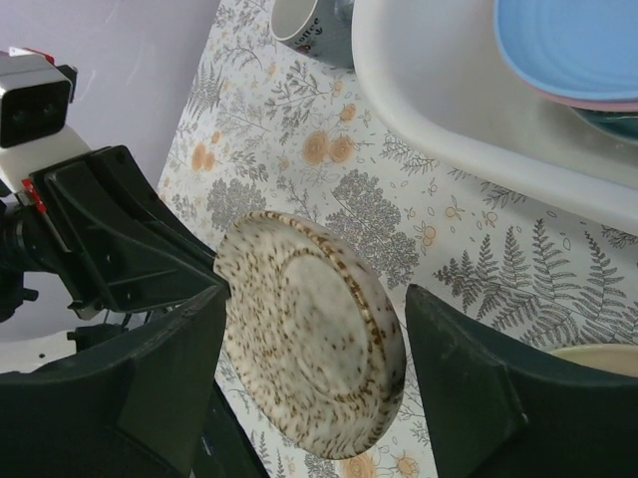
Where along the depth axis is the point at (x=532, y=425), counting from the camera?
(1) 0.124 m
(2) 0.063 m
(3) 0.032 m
(2)
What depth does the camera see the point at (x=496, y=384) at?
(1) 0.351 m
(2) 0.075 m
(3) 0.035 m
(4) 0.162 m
(2)
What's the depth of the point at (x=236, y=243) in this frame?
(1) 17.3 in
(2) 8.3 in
(2)
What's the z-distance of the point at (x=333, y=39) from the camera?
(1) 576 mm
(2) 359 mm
(2)
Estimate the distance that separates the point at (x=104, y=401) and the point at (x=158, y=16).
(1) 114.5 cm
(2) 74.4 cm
(2)
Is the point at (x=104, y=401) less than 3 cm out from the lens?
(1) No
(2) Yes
(1)
